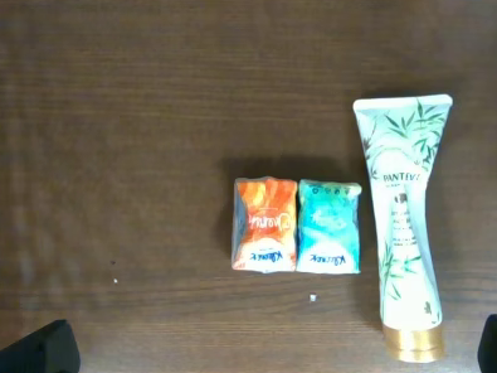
Swiping the tube at pixel <402, 121> away from the gripper: right or left, from the camera's view? -> right
If the gripper ignored the item closer to the image's top edge, which of the tube at pixel <402, 121> or the teal packet at pixel <329, 199> would it pick? -> the teal packet
A lid slides in horizontally and hides the orange tissue pack at pixel <264, 209> only after hiding the tube at pixel <402, 121>. From which side of the image does it enter: left or right? -> right
Scanning the photo from top to bottom, which of the tube at pixel <402, 121> or the teal packet at pixel <329, 199> would you reach first? -> the tube
